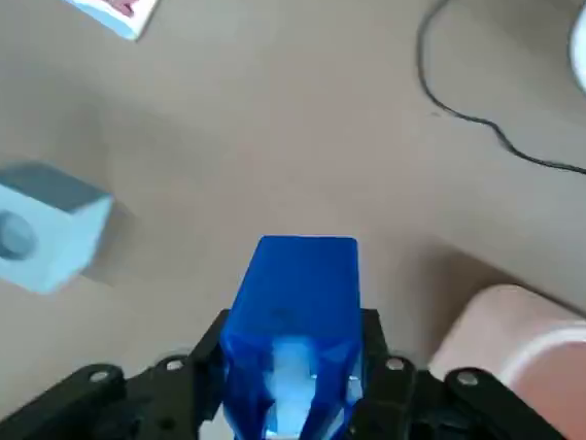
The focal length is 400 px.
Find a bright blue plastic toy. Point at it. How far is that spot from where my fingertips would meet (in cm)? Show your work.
Where the fingertips would meet: at (299, 328), depth ≈ 15.6 cm
Bright blue plastic toy: at (290, 337), depth ≈ 12.2 cm
Ahead = object depth − fingertip depth = 12.2 − 15.6 = -3.4 cm
Right of the fingertips ≈ -0.1 cm
Down from the fingertips ≈ -0.8 cm
Total distance = √(ahead² + right² + down²) = √((-3.4)² + (-0.1)² + (-0.8)²) = 3.5 cm
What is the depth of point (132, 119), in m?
0.43
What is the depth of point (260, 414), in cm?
12.2
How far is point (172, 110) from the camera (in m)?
0.42
